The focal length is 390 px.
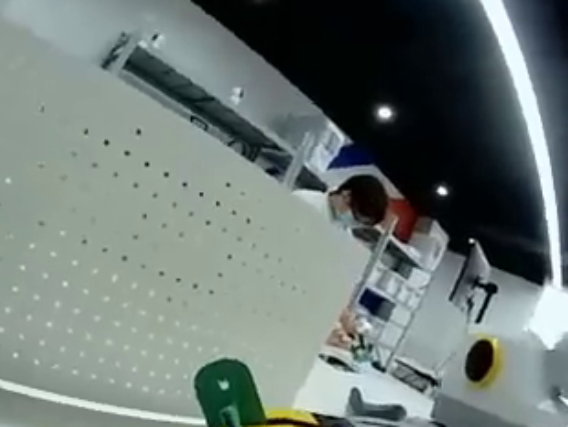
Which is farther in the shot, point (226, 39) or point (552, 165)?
point (226, 39)

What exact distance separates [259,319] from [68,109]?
1.257 ft

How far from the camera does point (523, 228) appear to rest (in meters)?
4.556

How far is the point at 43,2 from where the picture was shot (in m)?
2.039

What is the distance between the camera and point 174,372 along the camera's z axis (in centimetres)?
47.8

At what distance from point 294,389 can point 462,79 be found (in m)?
2.973

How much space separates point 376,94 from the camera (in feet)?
11.880

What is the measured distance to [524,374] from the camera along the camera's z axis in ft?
0.488

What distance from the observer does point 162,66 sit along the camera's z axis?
2266 millimetres

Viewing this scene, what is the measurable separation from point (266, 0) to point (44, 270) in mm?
3137

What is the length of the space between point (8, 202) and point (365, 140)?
4.376m

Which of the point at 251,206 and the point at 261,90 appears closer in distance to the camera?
the point at 251,206

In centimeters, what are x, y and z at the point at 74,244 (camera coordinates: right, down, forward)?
(-22.0, 2.9, 36.5)

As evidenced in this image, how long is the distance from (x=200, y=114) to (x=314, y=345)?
8.676 feet

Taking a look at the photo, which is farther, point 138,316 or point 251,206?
point 251,206

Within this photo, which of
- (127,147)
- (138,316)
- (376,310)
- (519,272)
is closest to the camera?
(127,147)

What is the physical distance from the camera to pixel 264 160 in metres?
3.463

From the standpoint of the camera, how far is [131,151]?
1.265 feet

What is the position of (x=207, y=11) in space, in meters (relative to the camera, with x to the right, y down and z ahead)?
(-0.585, -1.700, 2.886)

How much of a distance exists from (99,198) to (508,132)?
3595mm

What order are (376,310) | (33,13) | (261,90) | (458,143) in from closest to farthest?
(33,13) → (261,90) → (458,143) → (376,310)

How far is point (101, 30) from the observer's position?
7.789ft

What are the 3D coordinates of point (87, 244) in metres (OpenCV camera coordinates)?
(-0.209, 0.030, 0.375)
